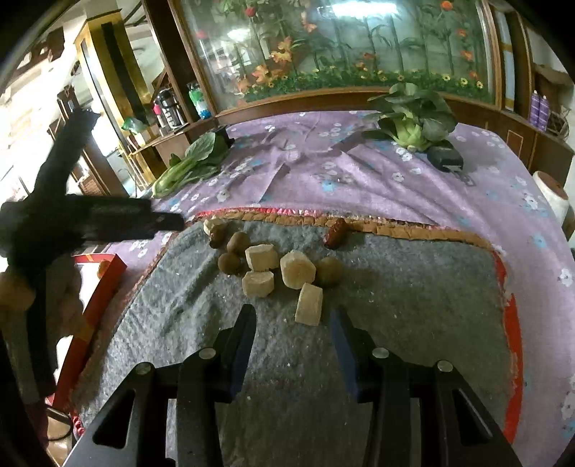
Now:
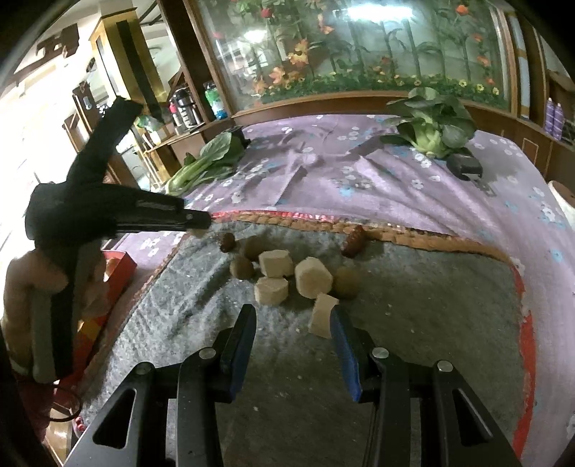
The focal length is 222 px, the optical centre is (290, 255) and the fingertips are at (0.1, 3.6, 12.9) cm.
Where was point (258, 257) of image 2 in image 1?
[244, 252]
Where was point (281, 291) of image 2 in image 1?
[267, 283]
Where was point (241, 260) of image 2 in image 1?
[228, 256]
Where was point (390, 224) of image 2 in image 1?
[371, 216]
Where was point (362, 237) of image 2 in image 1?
[344, 229]
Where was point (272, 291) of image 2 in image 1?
[258, 284]
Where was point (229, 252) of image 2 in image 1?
[216, 249]
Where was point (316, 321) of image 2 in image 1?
[302, 310]
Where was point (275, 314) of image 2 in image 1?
[263, 306]
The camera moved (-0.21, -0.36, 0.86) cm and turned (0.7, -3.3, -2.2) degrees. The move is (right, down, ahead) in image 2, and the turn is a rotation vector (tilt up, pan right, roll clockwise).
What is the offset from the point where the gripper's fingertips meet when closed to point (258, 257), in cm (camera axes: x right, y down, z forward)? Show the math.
Same point in image 1: (244, 252)
Lens distortion: small
Without the rotation = (244, 252) rotated by (-0.7, 3.3, 2.2) degrees = (257, 253)
Shift in y = 253 - 257 = -4 px, too small to triangulate
Estimated depth ≈ 21.0 cm
Right of the camera = (x - centre x) * depth / focal length = (258 - 290) * 21.0 / 222 = -3.0 cm
Down from the camera = (y - centre y) * depth / focal length = (257 - 255) * 21.0 / 222 = 0.2 cm
From the fingertips = (right, down, depth) - fingertips = (-3.0, 0.2, 21.0) - (0.1, 3.6, 12.9) = (-3.1, -3.4, 8.1) cm
If I closed now, would that point be between the fingertips? no
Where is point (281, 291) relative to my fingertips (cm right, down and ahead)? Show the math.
Same point in image 1: (267, 283)
Lens distortion: small
Without the rotation = (267, 283) rotated by (-0.7, 3.3, 2.2) degrees = (279, 285)
Shift in y = 285 - 291 = -6 px, too small to triangulate
Estimated depth ≈ 17.2 cm
Right of the camera = (x - centre x) * depth / focal length = (281 - 290) * 17.2 / 222 = -0.7 cm
Down from the camera = (y - centre y) * depth / focal length = (291 - 255) * 17.2 / 222 = 2.8 cm
From the fingertips = (right, down, depth) - fingertips = (-0.7, 2.8, 17.2) - (0.1, 3.6, 12.9) = (-0.8, -0.8, 4.3) cm
If I closed now, would that point be between the fingertips? no
